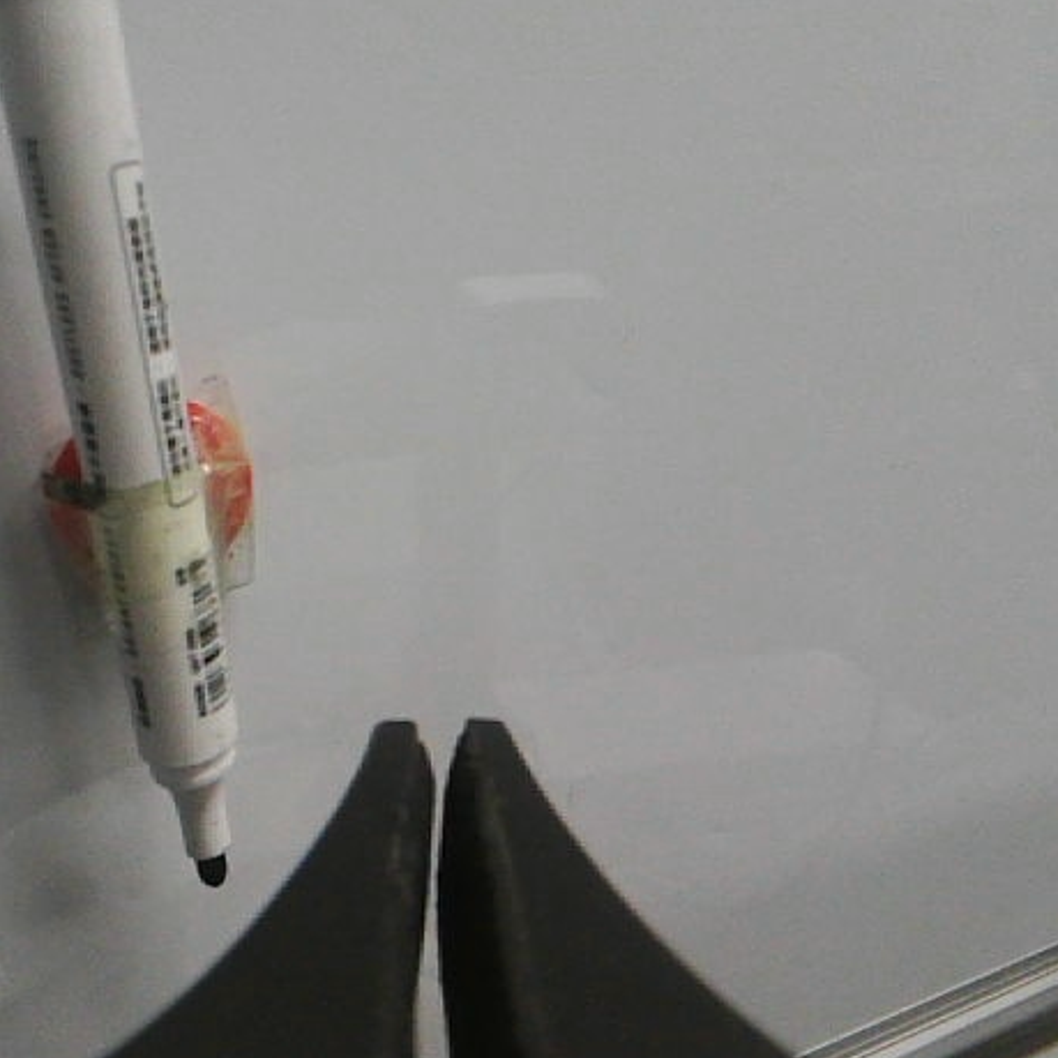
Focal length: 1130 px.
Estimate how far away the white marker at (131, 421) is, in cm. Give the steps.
Actual span ≈ 1.4 cm
Edges: (75, 433), (186, 411)
Span in pixels = √((186 - 75)² + (433 - 411)²) = 113 px
Distance from the camera = focal length · actual span / span in pixels = 1130 · 1.4 / 113 = 14.0 cm
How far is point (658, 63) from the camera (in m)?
0.203
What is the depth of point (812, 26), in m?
0.217
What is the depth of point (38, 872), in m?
0.194
